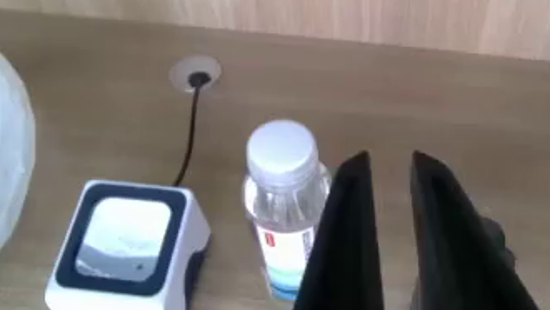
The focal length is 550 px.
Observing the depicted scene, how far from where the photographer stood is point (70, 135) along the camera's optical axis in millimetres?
603

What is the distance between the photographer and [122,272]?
1.381ft

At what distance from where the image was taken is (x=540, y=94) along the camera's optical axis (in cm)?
58.1

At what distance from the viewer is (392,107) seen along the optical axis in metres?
0.584

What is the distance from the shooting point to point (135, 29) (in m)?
0.708

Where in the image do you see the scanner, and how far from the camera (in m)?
(125, 260), 0.426 m

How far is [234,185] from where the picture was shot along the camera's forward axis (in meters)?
0.537

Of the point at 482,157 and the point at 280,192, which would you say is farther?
the point at 482,157

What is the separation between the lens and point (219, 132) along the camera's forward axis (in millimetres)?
583

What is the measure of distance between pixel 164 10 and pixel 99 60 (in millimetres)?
97

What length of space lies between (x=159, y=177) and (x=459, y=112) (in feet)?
1.040

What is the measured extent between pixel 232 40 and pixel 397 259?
0.345 meters

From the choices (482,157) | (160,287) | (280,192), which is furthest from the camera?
(482,157)

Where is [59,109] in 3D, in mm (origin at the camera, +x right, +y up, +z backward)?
(-232, 48, -631)

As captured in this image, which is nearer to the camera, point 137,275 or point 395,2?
point 137,275

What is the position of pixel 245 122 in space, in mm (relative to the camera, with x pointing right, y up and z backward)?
(-29, 33, -589)

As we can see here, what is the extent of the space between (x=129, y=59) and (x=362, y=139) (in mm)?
296

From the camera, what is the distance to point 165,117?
0.603 metres

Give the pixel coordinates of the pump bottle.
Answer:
[494, 240]
